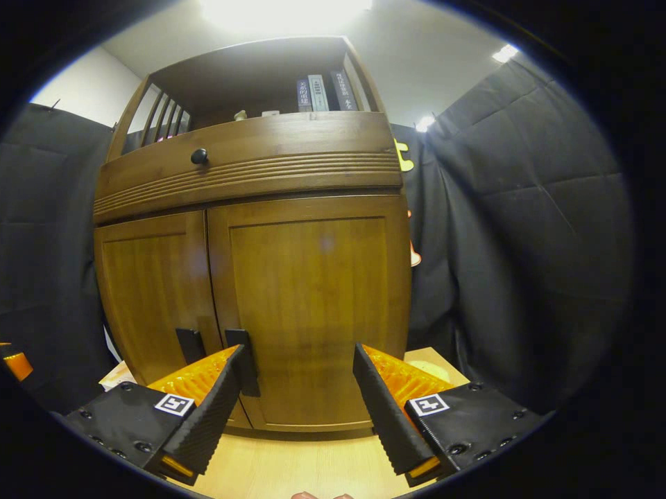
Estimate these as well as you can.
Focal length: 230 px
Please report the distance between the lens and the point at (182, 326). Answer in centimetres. 27cm
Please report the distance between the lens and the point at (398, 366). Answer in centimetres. 11cm
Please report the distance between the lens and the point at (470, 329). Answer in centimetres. 82cm
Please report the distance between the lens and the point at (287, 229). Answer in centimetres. 28cm
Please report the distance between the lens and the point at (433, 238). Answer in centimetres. 91cm
